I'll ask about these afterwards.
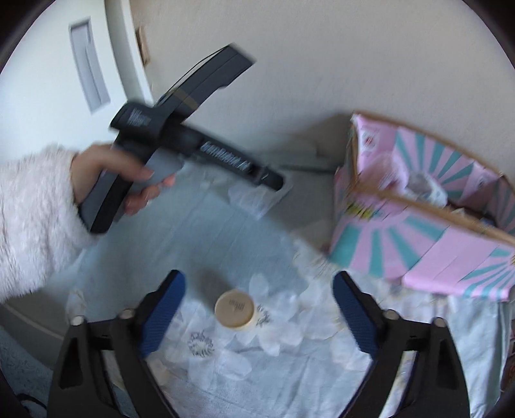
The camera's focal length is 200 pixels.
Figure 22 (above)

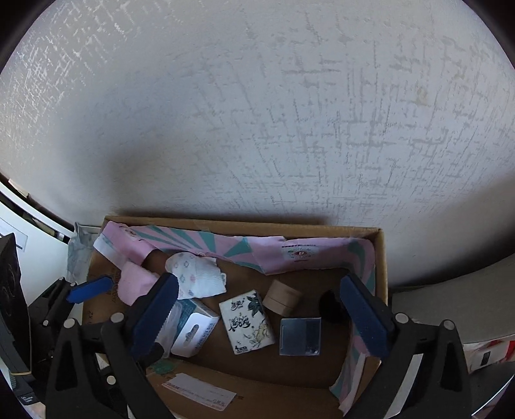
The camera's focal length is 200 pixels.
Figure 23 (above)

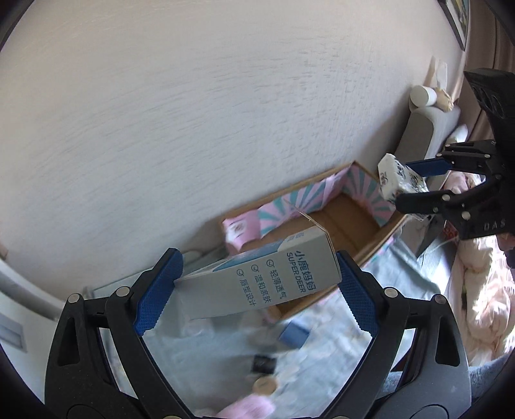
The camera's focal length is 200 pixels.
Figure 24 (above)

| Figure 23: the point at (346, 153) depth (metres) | 0.089 |
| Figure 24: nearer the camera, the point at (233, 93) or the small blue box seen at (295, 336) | point at (233, 93) |
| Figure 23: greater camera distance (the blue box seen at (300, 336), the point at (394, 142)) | blue box seen at (300, 336) |
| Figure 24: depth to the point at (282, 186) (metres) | 0.345 |
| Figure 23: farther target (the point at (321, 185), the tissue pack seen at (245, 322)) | tissue pack seen at (245, 322) |
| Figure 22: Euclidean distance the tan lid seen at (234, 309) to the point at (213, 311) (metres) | 0.039 |
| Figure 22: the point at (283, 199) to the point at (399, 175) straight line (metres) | 0.155 |
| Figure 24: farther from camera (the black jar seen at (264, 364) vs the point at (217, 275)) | black jar seen at (264, 364) |
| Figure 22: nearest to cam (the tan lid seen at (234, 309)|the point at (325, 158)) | tan lid seen at (234, 309) |
